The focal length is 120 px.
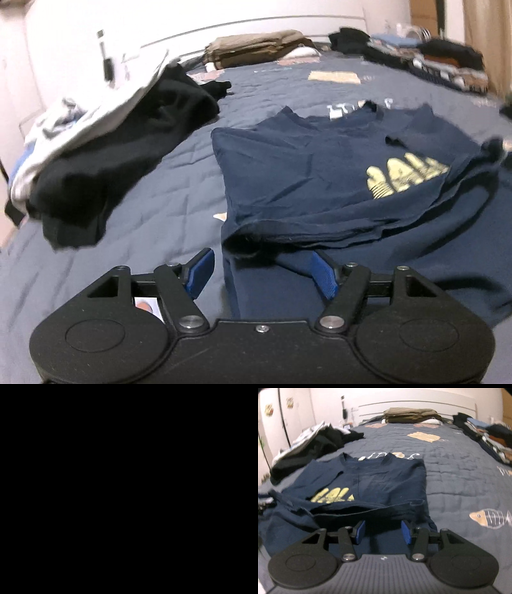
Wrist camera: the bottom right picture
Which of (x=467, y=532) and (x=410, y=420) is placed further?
(x=410, y=420)

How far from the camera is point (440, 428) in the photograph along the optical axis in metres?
0.897

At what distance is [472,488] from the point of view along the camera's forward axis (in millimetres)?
246

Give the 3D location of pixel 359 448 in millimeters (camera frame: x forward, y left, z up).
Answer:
(554, 121, 230)

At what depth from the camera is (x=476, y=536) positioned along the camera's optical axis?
0.497 ft

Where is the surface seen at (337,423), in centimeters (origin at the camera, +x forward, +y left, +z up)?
(170.5, 80.9, 124.9)

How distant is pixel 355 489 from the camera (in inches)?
10.98

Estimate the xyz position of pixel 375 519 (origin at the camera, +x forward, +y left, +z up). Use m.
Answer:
(0.164, 0.011, -0.037)

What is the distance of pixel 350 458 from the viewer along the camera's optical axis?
1.438 ft

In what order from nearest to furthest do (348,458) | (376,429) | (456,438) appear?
(348,458) < (456,438) < (376,429)

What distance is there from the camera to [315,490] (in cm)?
29.9

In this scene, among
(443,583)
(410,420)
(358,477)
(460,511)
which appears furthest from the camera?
(410,420)

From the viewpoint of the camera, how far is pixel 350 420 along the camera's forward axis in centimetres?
166.1

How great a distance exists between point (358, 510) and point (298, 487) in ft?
0.946

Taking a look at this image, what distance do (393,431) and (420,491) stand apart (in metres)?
0.745

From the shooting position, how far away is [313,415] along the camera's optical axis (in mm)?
1709

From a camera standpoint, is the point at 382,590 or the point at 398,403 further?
the point at 398,403

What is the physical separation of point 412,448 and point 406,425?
2.457 feet

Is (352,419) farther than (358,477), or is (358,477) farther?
(352,419)

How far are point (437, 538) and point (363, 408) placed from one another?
1.917 meters

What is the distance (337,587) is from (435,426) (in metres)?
1.291

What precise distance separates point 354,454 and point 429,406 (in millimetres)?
1361

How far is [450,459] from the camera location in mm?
376
